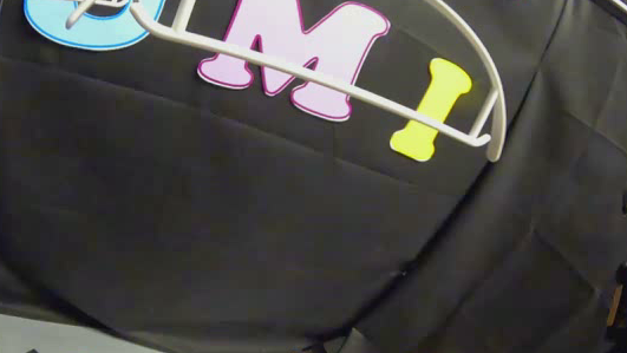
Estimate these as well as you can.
Can you tell how far the spot at pixel (242, 15) is from the camera in inches? Number only.

22.5

Can you tell how far the spot at pixel (416, 39) is from the camera in inches? Number only.

26.8

Can you tell how far the spot at pixel (377, 15) is from the camera in inches? Number only.

25.2

Can you tell how far the spot at pixel (309, 253) is from the camera in inches? Number only.

32.7

Can you tell how far the spot at pixel (357, 131) is from the camera in inches? Number only.

28.8

Can you tell how far the spot at pixel (409, 57) is from the camera in inches? Number only.

27.4

How far away from the viewer does the spot at pixel (100, 163) sit in inches? Number only.

23.4

The spot at pixel (409, 57) from the spot at pixel (100, 163), distance in inches? Number only.

24.7

